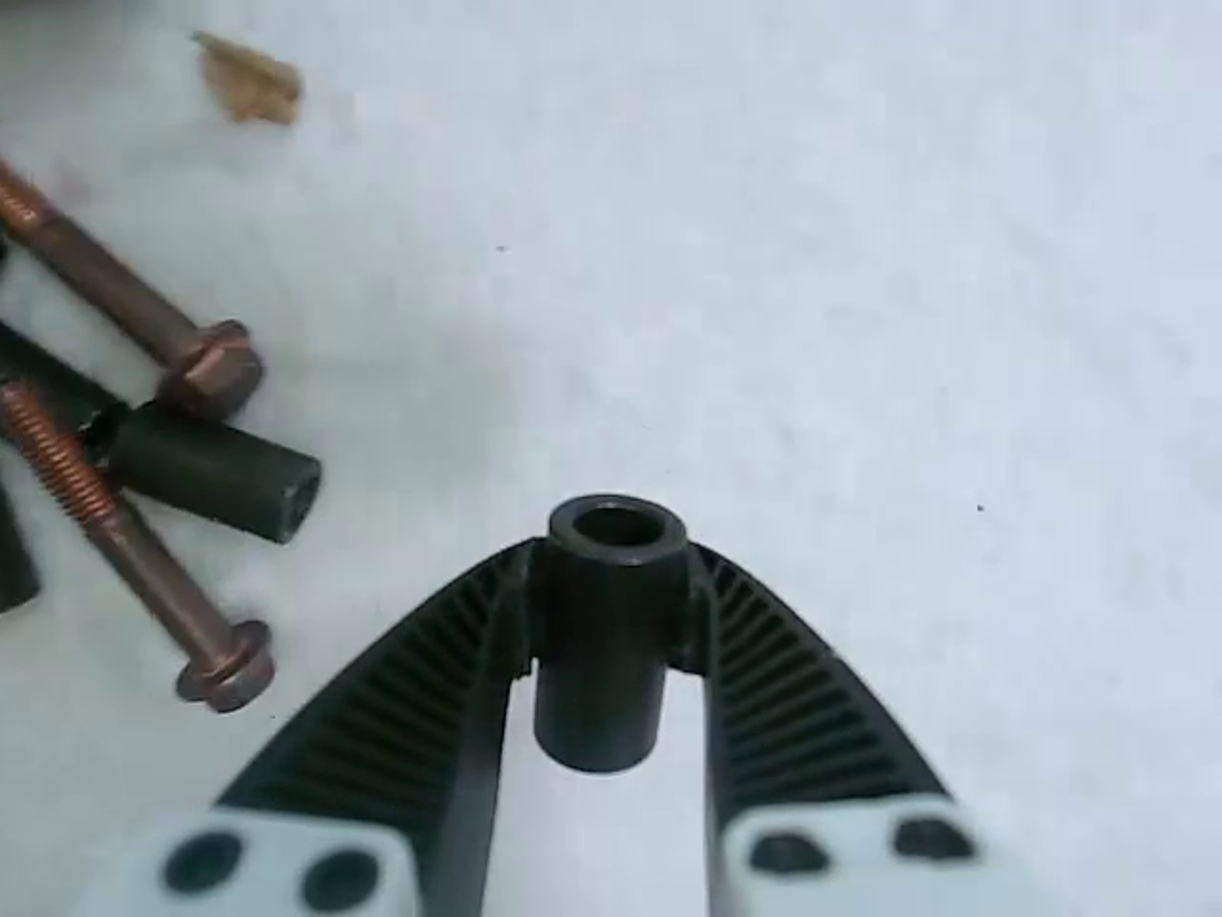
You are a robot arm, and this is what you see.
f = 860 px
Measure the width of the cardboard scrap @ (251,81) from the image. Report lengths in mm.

19 millimetres

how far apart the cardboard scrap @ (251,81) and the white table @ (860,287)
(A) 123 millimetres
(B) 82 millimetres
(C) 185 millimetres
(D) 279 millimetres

(A) 123 millimetres

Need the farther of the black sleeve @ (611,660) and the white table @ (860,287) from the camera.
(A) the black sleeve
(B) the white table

(B) the white table

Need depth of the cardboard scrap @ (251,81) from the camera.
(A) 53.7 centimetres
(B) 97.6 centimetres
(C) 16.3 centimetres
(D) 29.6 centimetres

(C) 16.3 centimetres

